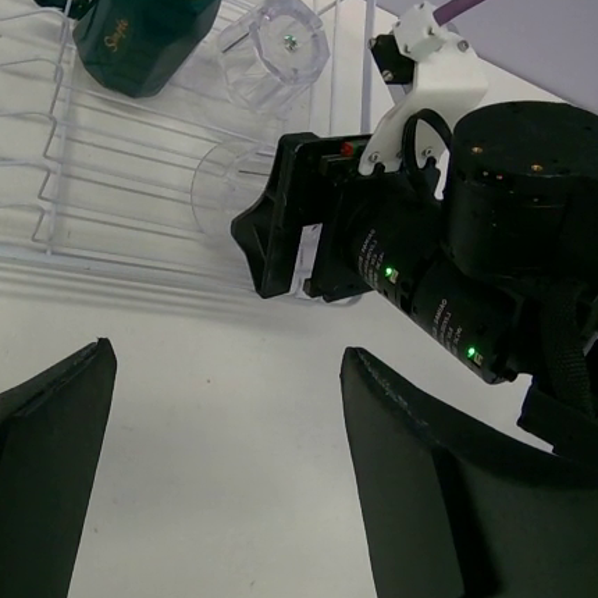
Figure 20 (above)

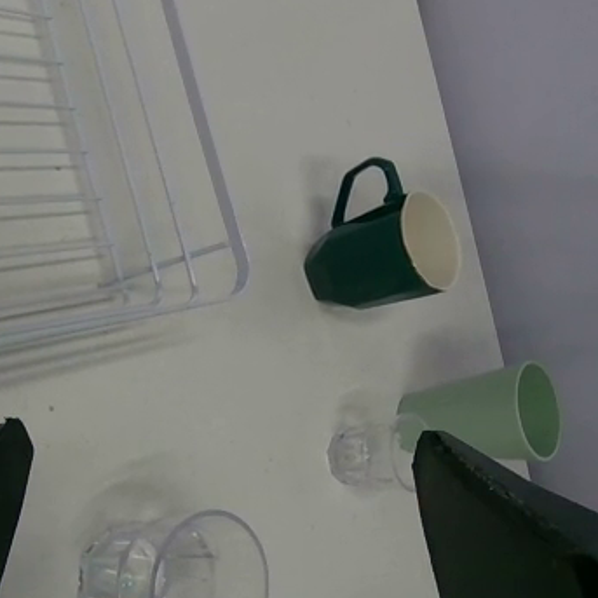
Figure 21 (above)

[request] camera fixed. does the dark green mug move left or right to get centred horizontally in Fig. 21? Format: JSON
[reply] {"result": "left"}
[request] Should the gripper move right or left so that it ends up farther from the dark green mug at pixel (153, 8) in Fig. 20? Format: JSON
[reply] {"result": "right"}
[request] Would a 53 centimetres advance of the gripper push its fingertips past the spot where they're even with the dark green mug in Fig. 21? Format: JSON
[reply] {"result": true}
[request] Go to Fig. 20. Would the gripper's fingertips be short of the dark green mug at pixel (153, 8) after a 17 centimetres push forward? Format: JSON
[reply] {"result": true}
